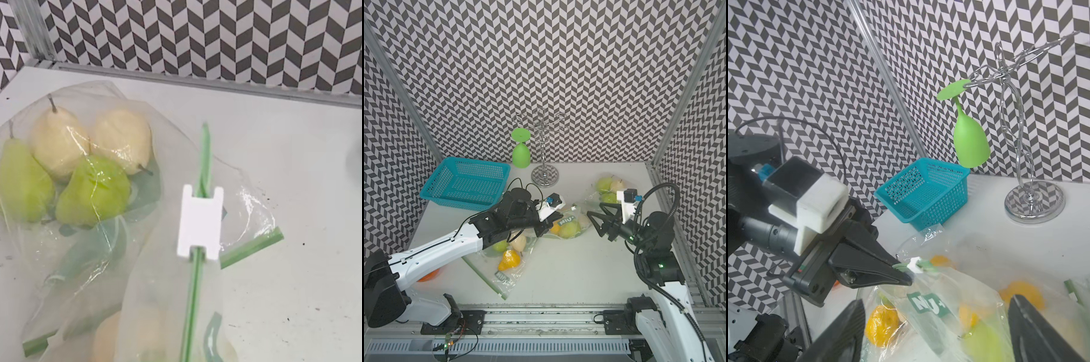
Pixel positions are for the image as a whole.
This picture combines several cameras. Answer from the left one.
<question>The spot at (120,44) farther than the spot at (318,295) by? Roughly is fine.</question>
<answer>0.29 meters</answer>
<question>Guess how far the spot at (282,73) is from the lens. Roughly is fine.</question>
<answer>0.60 meters</answer>
<question>I want to know how far the spot at (313,360) is from the camera. Roughly is fine.</question>
<answer>0.33 meters</answer>
<question>Measure how far the spot at (313,360) and the spot at (173,79) are from each other. Roughly is fine.</question>
<answer>0.43 meters</answer>
<question>The spot at (173,79) and the spot at (225,282): which one is nearer to the camera?</question>
<answer>the spot at (225,282)</answer>
<question>Range to the spot at (289,68)? Roughly is fine.</question>
<answer>0.59 meters</answer>
